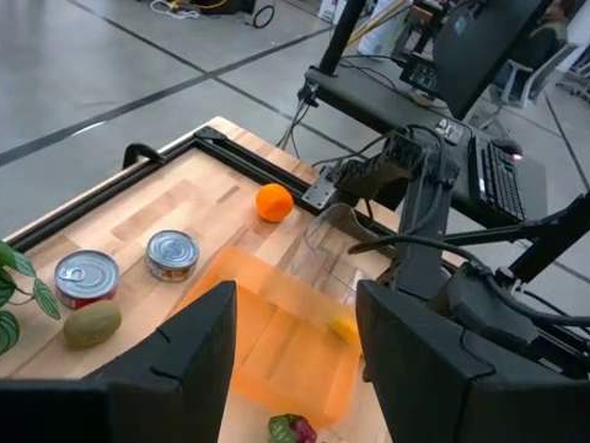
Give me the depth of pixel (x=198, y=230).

About 28.5 in

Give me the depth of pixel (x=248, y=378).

About 20.3 in

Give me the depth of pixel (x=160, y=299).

About 23.2 in

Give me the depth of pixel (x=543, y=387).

About 1.9 in

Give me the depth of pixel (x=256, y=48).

About 157.0 in

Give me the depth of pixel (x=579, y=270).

About 117.4 in

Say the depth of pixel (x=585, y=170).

About 164.7 in

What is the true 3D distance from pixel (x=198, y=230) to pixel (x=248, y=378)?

About 12.0 in

